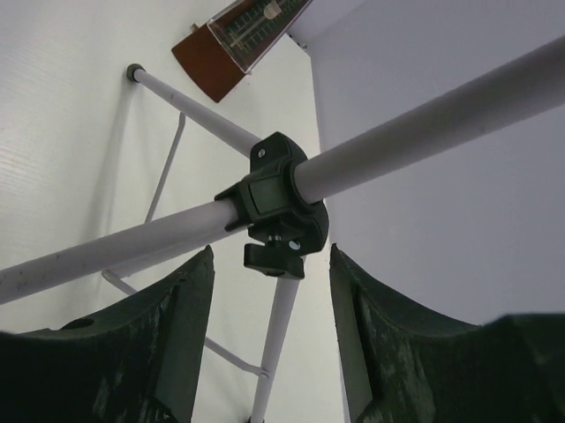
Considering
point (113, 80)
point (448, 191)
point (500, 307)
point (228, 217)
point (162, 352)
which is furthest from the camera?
point (448, 191)

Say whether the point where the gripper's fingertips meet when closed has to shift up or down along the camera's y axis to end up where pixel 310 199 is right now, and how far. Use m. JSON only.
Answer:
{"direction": "up", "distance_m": 0.026}

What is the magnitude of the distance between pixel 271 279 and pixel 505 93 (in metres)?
0.41

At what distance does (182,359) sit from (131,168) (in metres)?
0.31

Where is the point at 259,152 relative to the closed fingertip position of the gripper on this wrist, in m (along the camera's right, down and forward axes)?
(-0.007, -0.050, 0.027)

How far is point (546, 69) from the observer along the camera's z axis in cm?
9.9

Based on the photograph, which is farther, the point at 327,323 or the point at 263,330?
the point at 327,323

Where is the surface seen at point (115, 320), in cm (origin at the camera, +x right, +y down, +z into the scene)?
(-3.8, 2.4, 7.8)

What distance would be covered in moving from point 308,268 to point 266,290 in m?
0.11

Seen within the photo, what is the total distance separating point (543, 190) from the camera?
0.45 m

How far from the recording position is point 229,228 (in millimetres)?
150

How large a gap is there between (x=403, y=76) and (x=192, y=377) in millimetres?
654

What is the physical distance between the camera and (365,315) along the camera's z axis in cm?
8.5

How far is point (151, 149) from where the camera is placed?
1.298ft

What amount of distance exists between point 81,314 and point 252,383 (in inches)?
8.38

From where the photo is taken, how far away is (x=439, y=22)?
616 millimetres

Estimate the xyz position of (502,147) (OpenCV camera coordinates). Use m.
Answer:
(0.313, -0.095, 0.493)

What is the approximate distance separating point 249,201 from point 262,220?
0.01 meters

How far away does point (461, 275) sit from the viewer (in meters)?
0.48

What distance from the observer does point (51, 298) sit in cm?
27.8

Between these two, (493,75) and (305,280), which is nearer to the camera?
(493,75)

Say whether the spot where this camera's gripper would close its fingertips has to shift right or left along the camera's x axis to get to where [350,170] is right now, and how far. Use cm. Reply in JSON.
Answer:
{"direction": "right", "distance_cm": 3.3}

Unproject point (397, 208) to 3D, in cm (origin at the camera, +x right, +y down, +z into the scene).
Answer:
(18.8, -0.8, 57.7)

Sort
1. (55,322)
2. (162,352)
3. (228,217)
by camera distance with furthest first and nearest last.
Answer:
1. (55,322)
2. (228,217)
3. (162,352)

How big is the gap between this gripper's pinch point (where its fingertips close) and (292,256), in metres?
0.02

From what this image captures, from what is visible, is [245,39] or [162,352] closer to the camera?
[162,352]

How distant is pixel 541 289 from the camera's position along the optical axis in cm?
42.0
